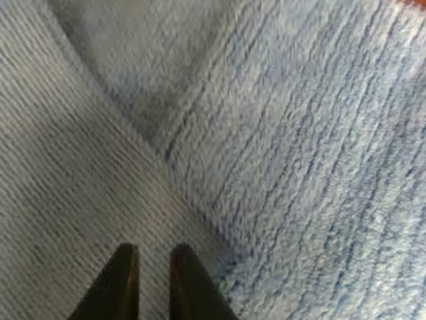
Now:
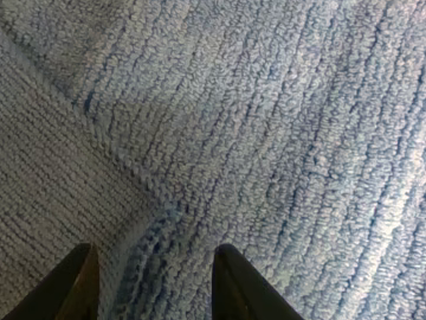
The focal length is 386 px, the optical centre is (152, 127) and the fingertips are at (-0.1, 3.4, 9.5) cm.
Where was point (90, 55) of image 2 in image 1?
[172, 110]
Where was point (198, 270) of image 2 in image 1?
[258, 310]
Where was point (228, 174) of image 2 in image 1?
[290, 224]
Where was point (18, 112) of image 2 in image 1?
[109, 155]
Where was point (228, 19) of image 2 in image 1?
[295, 83]
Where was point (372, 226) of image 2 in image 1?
[425, 285]
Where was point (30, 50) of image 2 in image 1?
[118, 101]
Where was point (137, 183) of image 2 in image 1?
[209, 226]
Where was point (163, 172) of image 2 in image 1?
[231, 217]
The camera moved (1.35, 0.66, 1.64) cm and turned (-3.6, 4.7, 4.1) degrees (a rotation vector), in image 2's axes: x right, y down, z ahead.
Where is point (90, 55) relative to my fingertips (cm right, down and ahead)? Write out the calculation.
In image 1: (172, 110)
Lens distortion: small
Without the rotation = (172, 110) rotated by (3.6, -4.7, -4.1) degrees = (138, 85)
Disparity in x = 138 - 90 = 48 px
Pixels from centre = 138 - 152 = -14 px
Depth = (focal length × move right - pixels from centre × move ahead) / disparity = (386 × 1.35 - (-14) × 1.64) / 48 = (521.1 - (-22.96)) / 48 = 544.06 / 48 = 11.3 cm
Right of the camera = (x - centre x) × depth / focal length = (90 - 152) × 11.3 / 386 = -1.8 cm
Down from the camera = (y - centre y) × depth / focal length = (55 - 127) × 11.3 / 386 = -2.1 cm
From the fingertips = (right, down, depth) - fingertips = (-1.8, -2.1, 11.3) - (-0.1, 3.4, 9.5) = (-1.7, -5.5, 1.8) cm
Would the fingertips close on that exact spot? no
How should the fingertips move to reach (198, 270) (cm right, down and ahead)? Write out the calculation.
In image 1: (258, 310)
Lens distortion: small
Without the rotation = (258, 310) rotated by (3.6, -4.7, -4.1) degrees = (234, 271)
Disparity in x = 234 - 198 = 36 px
Pixels from centre = 234 - 152 = 82 px
Depth = (focal length × move right - pixels from centre × move ahead) / disparity = (386 × 1.35 - 82 × 1.64) / 36 = (521.1 - 134.48) / 36 = 386.62 / 36 = 10.7 cm
Right of the camera = (x - centre x) × depth / focal length = (198 - 152) × 10.7 / 386 = 1.3 cm
Down from the camera = (y - centre y) × depth / focal length = (270 - 127) × 10.7 / 386 = 4.0 cm
From the fingertips = (right, down, depth) - fingertips = (1.3, 4.0, 10.7) - (-0.1, 3.4, 9.5) = (1.4, 0.6, 1.2) cm
Would the fingertips close on that exact spot? maybe
